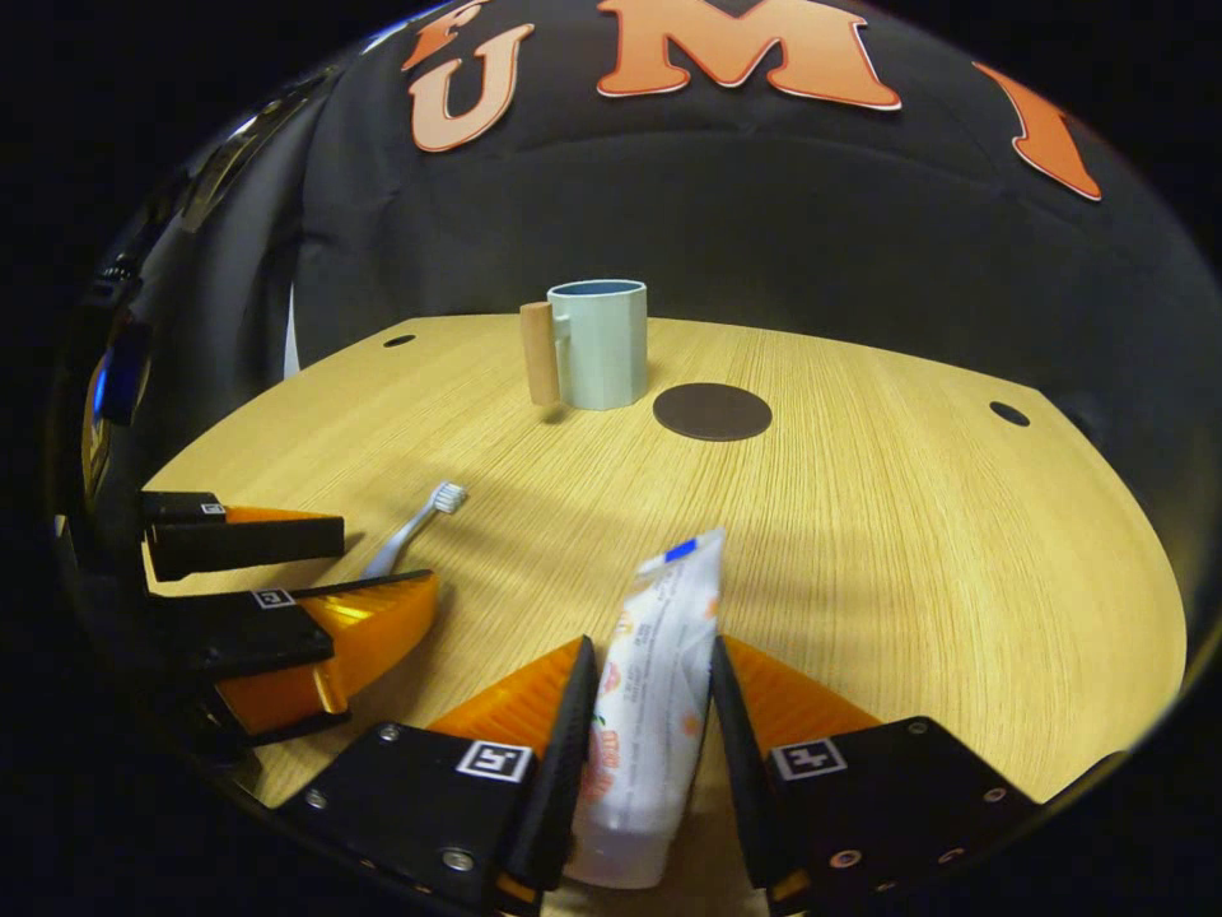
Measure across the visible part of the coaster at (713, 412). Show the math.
True size ≈ 9.6 cm
Edges: (653, 412), (772, 412)
Apparent size = 772 − 653 = 119 px
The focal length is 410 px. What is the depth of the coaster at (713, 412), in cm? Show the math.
Distance = focal length × true size / apparent size = 410 × 9.6 / 119 = 33.1 cm
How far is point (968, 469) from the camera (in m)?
0.26
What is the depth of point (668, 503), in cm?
23.3
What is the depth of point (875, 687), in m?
0.13
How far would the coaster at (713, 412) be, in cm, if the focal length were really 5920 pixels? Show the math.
Distance = focal length × true size / apparent size = 5920 × 9.6 / 119 = 477.6 cm
